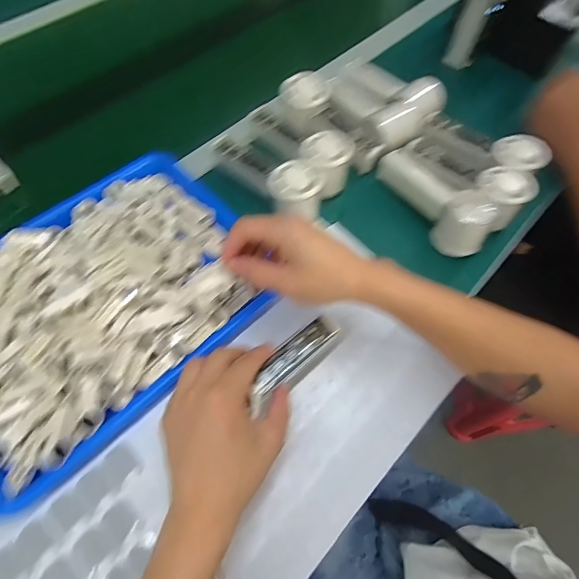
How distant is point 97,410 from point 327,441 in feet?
0.682

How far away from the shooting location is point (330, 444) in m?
0.341

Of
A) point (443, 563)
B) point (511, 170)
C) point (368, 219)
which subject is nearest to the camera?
point (443, 563)

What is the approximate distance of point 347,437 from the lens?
1.125 feet

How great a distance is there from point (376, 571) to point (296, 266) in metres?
0.354

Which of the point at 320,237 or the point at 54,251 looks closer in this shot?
the point at 320,237

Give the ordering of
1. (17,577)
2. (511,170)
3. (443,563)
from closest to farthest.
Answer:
1. (17,577)
2. (443,563)
3. (511,170)

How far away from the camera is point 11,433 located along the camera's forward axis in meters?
0.319

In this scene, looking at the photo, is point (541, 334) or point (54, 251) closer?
point (541, 334)

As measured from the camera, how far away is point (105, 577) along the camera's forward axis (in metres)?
0.295

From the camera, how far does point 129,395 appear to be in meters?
0.339

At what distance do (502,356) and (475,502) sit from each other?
0.257m

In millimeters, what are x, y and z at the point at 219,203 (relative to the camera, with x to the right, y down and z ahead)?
(-84, -103, 442)

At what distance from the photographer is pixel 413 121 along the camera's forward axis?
477 mm

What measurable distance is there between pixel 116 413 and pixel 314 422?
0.602 feet

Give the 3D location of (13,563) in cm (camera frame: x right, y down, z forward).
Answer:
(-21.9, 21.8, 29.2)

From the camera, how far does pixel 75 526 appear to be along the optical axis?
0.306 metres

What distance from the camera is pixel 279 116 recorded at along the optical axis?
0.479 m

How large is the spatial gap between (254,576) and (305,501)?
0.068m

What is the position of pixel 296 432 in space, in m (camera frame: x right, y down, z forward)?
(0.007, 0.136, 0.348)

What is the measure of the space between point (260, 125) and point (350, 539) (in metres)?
0.511

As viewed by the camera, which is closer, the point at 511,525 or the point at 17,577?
the point at 17,577

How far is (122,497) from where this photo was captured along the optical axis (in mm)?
318
